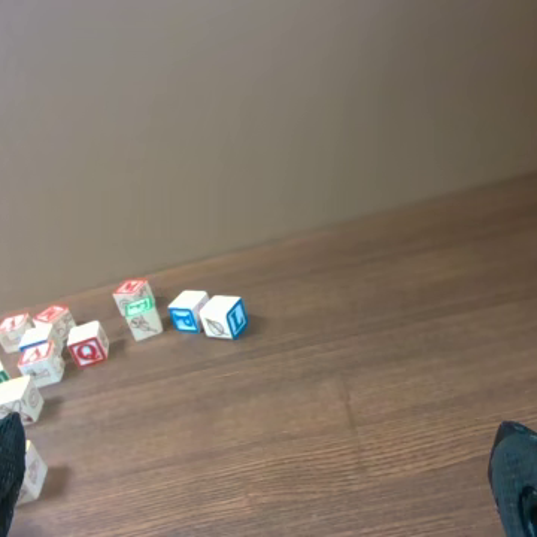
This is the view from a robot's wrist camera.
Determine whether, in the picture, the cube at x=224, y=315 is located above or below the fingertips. above
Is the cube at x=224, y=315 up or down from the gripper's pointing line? down
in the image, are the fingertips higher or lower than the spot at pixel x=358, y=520 higher
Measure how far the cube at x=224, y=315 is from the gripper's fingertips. approximately 35.2cm
